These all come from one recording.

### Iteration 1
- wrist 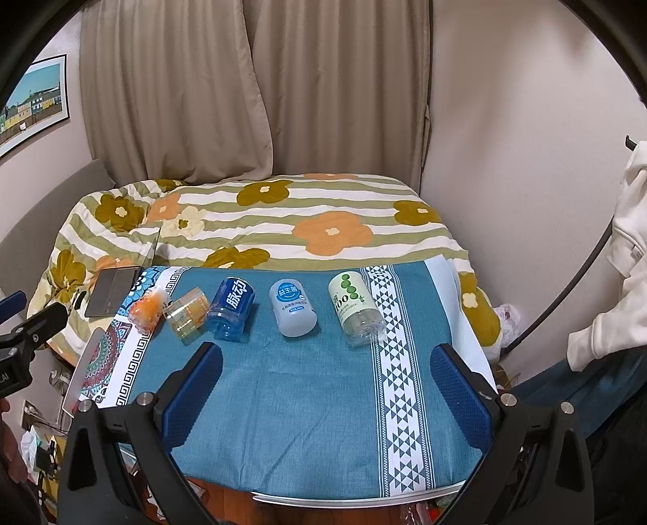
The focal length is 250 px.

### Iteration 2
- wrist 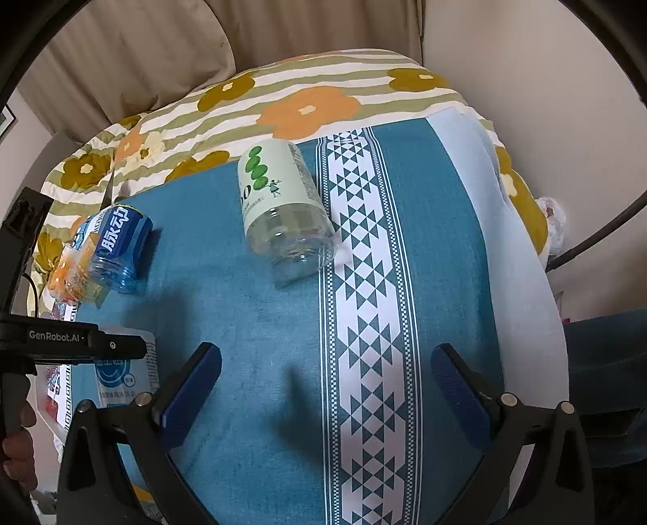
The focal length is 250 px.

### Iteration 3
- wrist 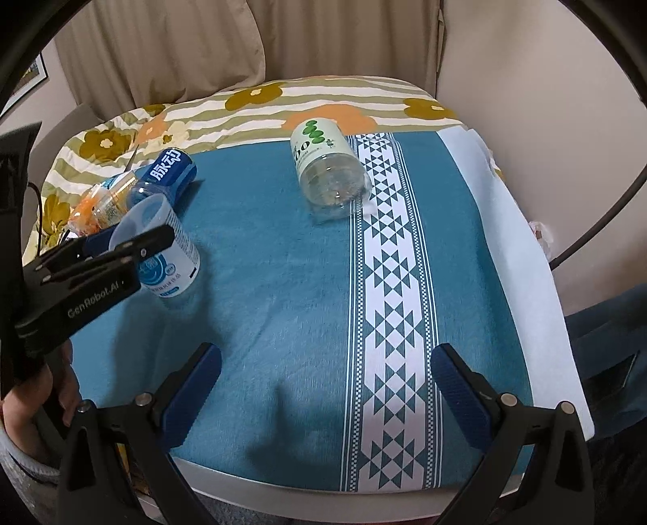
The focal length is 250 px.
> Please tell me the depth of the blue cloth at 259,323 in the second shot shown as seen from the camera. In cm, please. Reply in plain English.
Looks like 19.0 centimetres.
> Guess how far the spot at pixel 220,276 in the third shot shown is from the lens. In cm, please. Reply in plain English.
That's 21.4 centimetres.
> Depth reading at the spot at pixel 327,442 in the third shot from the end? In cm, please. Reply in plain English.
That's 26.5 centimetres.
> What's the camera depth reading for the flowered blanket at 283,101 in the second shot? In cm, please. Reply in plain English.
That's 62.6 centimetres.
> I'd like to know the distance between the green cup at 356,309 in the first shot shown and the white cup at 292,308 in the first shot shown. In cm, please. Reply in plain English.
I'd say 9.2 centimetres.
